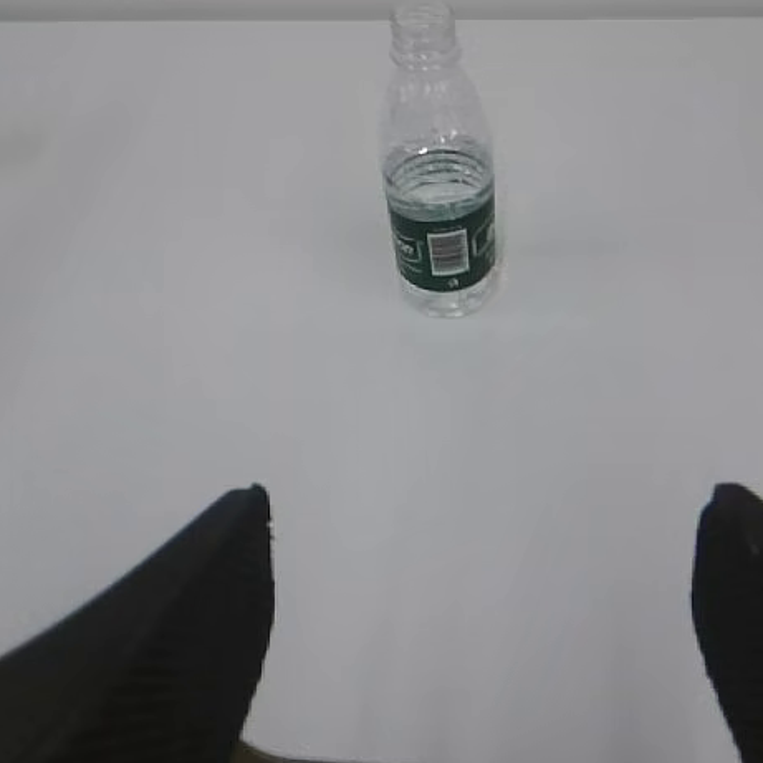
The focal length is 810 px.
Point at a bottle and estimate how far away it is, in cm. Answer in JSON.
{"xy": [436, 141], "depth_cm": 39.9}
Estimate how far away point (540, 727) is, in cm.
32.9
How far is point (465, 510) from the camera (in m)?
0.395
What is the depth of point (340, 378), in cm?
45.0
